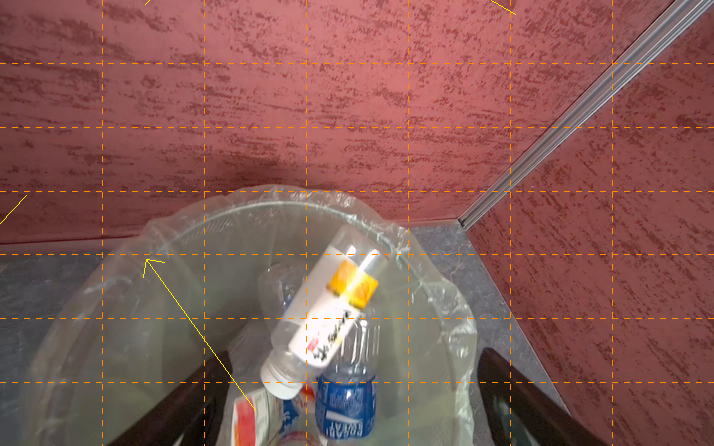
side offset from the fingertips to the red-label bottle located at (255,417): 7.4 centimeters to the left.
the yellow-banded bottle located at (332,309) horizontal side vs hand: Left.
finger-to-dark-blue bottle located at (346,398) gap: 18.9 centimeters.
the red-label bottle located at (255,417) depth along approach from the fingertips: 4.7 centimeters.
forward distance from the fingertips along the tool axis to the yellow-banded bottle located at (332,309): 7.9 centimeters.
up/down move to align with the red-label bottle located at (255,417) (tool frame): 12.2 centimeters down.
